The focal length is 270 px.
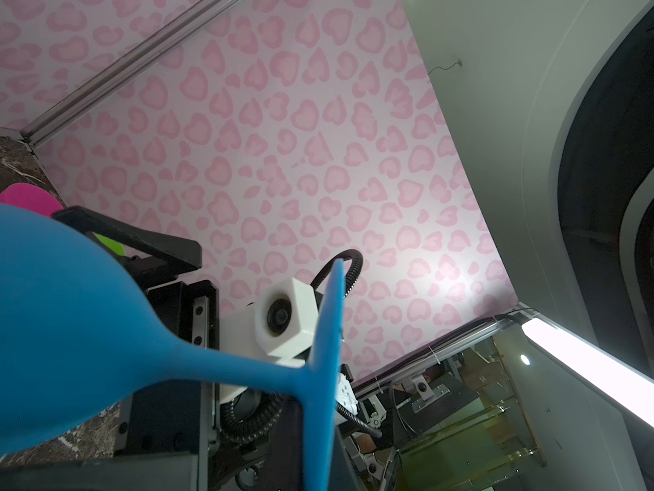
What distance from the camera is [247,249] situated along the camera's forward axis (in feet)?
2.513

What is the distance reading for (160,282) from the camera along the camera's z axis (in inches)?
7.34

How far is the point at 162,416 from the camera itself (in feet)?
0.474

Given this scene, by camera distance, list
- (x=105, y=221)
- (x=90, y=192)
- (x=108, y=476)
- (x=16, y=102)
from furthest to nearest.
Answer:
1. (x=90, y=192)
2. (x=16, y=102)
3. (x=105, y=221)
4. (x=108, y=476)

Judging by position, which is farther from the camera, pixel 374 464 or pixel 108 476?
pixel 374 464

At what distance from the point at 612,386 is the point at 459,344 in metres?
0.310

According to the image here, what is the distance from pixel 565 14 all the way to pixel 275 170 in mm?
1753

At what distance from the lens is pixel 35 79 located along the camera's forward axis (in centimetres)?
51.1

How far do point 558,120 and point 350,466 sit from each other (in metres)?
2.303

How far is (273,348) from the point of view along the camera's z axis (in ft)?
0.477

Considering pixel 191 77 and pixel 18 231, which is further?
pixel 191 77

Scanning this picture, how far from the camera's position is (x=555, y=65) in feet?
5.368

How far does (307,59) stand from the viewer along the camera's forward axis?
676 millimetres

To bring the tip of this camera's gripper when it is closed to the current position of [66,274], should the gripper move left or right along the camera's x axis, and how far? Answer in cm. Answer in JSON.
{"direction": "left", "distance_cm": 7.1}

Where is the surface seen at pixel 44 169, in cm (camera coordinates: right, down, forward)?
(-74.3, -18.8, 65.6)

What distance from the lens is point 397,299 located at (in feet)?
2.742

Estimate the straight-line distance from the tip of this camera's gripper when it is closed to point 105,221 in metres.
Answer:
0.128

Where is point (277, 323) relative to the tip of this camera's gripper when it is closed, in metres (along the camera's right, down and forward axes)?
(-0.020, -0.010, 0.060)

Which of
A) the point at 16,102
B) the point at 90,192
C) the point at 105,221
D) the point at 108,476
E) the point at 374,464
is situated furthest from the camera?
the point at 374,464

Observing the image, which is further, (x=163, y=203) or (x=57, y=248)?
(x=163, y=203)

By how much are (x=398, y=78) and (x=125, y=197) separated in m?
0.773

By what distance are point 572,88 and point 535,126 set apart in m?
0.299

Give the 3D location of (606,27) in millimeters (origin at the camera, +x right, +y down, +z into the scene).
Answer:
(1268, -929, 1377)

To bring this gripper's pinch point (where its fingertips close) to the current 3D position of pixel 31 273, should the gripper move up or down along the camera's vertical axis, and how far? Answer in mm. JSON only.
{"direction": "up", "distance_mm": 43}

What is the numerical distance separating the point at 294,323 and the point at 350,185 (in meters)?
0.647

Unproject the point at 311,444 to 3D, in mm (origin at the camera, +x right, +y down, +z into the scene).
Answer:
(-4, 46, 68)

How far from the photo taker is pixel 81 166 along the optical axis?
0.667 meters
